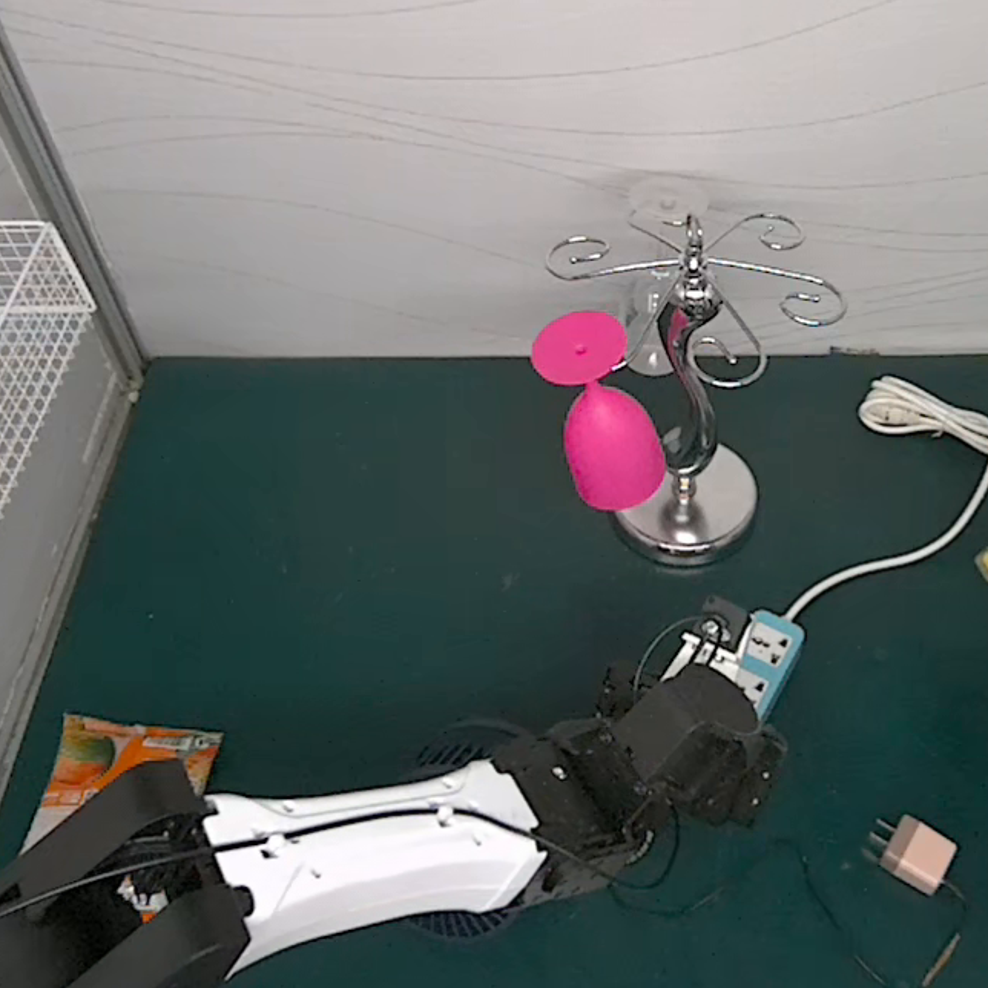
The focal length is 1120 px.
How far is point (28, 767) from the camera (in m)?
0.948
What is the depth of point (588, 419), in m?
0.913
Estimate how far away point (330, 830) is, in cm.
50.4
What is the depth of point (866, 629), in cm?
102.3
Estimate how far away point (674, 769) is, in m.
0.643
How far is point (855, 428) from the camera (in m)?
1.190
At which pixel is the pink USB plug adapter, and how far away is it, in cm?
(912, 847), 86.5 cm
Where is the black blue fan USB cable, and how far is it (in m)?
(800, 849), 0.885 m
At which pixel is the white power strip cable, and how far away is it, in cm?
(889, 405), 115.9 cm
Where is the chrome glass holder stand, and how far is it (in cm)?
(691, 333), 93.5 cm
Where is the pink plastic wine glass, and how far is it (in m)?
(612, 451), 0.933 m
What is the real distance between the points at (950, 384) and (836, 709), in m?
0.415
